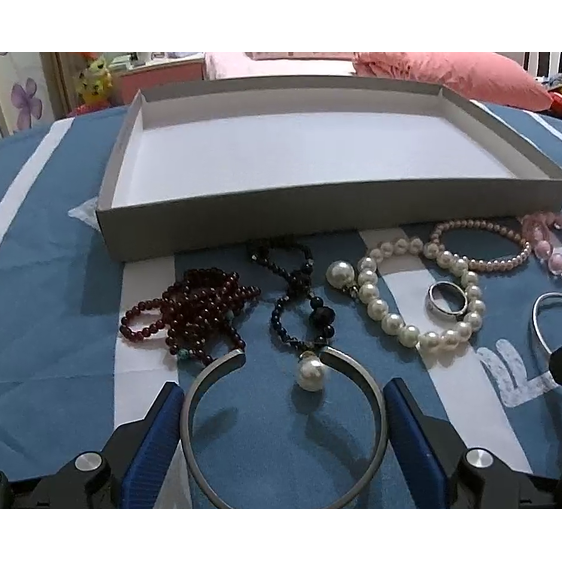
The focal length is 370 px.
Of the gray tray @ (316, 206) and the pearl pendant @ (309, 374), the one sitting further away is the gray tray.
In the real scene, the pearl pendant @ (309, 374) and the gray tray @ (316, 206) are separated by 0.089 meters, point to point.
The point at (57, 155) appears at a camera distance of 0.288 meters.
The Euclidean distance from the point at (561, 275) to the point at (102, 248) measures 0.288 meters.
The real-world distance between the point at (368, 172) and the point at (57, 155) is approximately 0.279 meters.
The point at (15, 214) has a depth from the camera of 0.225 meters.
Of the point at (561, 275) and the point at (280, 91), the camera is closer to the point at (561, 275).
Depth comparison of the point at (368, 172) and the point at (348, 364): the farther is the point at (368, 172).
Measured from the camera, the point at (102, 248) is 0.196 meters away.
